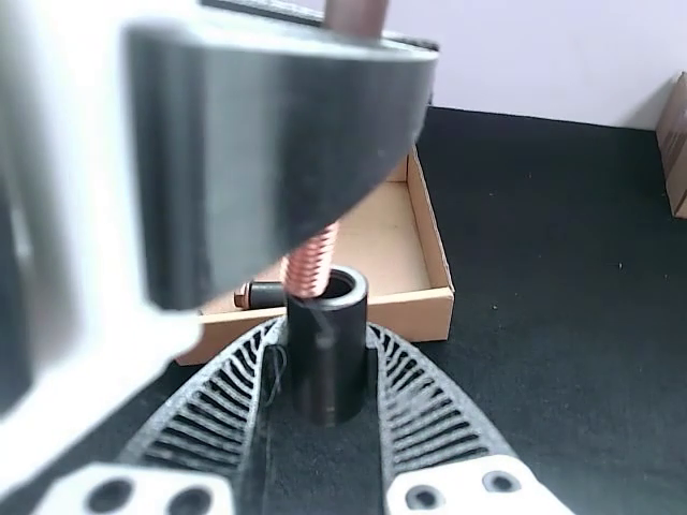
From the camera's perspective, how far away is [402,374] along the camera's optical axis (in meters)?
0.106

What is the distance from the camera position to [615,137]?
1.312ft

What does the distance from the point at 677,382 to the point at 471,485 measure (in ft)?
0.781

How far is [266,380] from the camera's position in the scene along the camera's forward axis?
107 millimetres

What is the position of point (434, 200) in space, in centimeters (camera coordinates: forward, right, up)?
(36.1, 7.1, 3.7)

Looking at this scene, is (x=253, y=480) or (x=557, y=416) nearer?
(x=253, y=480)

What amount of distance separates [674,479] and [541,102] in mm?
301

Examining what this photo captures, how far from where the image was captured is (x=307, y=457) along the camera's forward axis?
0.793 feet

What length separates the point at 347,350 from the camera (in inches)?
4.48

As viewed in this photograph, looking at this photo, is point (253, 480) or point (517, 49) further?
point (517, 49)

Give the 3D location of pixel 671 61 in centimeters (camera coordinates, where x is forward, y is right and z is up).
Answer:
(36.8, 25.2, 14.3)

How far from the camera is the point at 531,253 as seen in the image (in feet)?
1.052

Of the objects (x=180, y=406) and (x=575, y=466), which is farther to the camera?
(x=575, y=466)

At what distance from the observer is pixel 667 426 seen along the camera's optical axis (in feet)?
0.780

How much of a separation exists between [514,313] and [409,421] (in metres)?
0.216

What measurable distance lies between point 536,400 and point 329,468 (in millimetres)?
111

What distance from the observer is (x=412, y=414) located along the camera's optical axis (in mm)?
95
